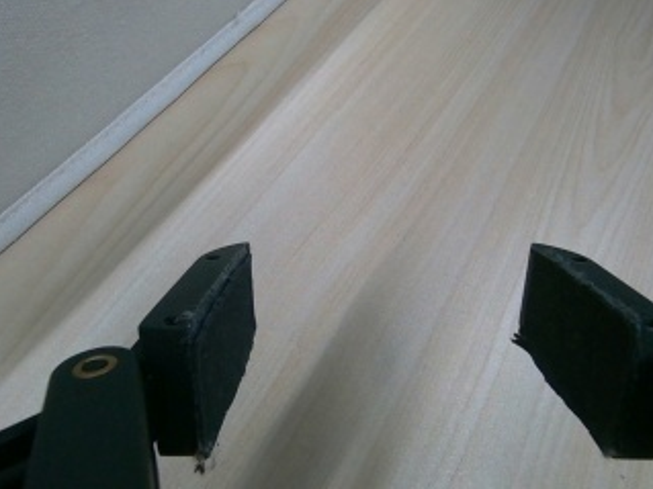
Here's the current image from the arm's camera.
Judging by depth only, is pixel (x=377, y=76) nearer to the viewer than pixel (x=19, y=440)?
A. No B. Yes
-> A. No
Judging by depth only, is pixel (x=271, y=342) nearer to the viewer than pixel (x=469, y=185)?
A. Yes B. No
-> A. Yes
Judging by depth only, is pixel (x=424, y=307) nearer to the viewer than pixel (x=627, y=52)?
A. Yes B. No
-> A. Yes
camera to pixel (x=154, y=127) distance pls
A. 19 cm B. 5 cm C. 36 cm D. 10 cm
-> A. 19 cm
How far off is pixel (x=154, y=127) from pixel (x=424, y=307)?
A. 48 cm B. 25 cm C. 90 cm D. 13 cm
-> D. 13 cm
